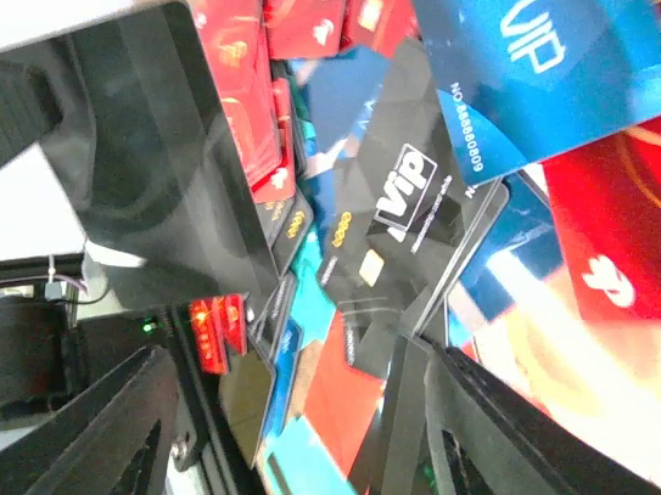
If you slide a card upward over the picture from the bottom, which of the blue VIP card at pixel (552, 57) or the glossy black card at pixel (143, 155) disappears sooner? the glossy black card
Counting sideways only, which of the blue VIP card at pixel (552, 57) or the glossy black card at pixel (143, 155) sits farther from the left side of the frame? the blue VIP card
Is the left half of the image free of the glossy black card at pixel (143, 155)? no
